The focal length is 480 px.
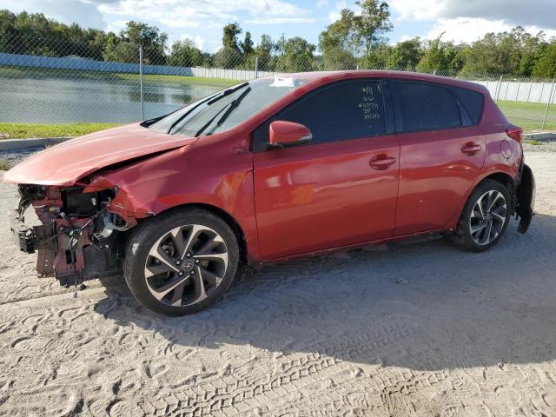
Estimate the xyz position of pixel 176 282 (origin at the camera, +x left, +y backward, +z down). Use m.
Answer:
(0.71, -3.37, 0.52)

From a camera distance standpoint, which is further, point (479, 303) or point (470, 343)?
point (479, 303)

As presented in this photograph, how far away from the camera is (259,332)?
10.8ft

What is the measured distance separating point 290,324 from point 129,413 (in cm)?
127

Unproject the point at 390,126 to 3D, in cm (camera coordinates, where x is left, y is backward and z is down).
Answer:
(-96, -412, -70)

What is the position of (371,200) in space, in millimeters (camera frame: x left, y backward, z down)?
(-769, -3980, -68)

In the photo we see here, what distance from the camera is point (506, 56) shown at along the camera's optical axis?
2820 inches

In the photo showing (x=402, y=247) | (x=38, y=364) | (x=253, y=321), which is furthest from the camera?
(x=402, y=247)

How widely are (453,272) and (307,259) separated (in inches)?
52.4

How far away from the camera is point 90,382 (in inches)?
107

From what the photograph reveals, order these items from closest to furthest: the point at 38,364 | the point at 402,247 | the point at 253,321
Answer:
the point at 38,364
the point at 253,321
the point at 402,247

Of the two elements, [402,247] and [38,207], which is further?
[402,247]

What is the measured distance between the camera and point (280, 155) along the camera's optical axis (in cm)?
358

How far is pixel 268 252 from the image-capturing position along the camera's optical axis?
12.2 feet

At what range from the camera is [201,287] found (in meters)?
3.46

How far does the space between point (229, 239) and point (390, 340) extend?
1310 mm

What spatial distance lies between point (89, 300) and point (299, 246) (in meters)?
1.63

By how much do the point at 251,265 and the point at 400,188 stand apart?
1437mm

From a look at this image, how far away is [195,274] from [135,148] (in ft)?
3.37

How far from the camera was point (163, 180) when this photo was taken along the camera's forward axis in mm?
3207

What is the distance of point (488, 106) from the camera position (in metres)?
4.84

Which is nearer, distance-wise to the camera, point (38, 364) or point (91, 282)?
point (38, 364)

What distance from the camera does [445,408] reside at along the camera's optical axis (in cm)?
264
